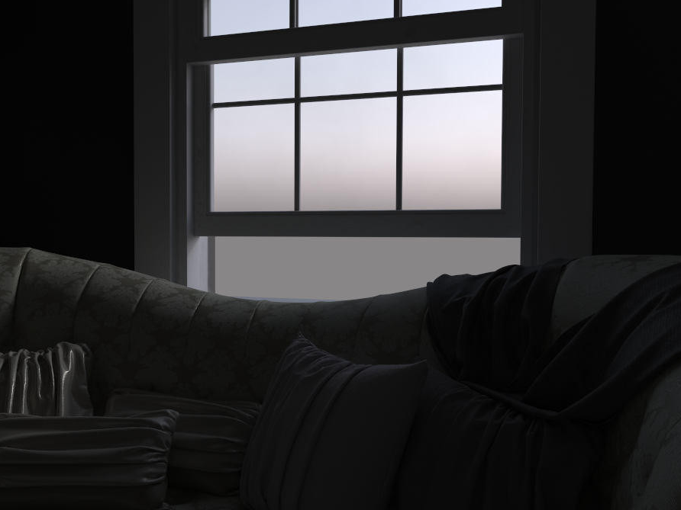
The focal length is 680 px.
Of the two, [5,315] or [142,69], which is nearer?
[5,315]

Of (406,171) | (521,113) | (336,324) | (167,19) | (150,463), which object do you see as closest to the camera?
(150,463)

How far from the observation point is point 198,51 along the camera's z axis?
2.81 metres

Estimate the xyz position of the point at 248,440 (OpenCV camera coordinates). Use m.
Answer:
(-0.26, 0.53, 1.95)

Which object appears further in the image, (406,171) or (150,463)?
(406,171)

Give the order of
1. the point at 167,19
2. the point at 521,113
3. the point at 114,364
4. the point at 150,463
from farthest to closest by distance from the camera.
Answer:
the point at 167,19 > the point at 521,113 > the point at 114,364 > the point at 150,463

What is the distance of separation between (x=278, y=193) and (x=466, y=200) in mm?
776

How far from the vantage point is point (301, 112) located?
2747 millimetres

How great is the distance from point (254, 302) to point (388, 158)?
79 centimetres

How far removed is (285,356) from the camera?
75.9 inches

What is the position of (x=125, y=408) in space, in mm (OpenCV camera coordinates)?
(-655, 471, 2079)

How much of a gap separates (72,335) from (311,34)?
1.42 meters

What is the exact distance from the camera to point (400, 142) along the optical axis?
8.53 feet

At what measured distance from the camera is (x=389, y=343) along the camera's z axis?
195cm

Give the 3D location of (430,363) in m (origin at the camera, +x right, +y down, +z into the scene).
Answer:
(0.25, 0.30, 1.87)

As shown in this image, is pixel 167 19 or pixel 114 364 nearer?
pixel 114 364

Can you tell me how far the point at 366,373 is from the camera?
5.42ft

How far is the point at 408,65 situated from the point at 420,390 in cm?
144

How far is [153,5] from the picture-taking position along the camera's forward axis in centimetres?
285

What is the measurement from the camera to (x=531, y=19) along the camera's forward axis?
92.8 inches

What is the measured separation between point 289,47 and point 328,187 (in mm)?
566

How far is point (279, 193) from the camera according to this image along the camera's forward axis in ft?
9.15

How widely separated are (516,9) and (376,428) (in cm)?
160
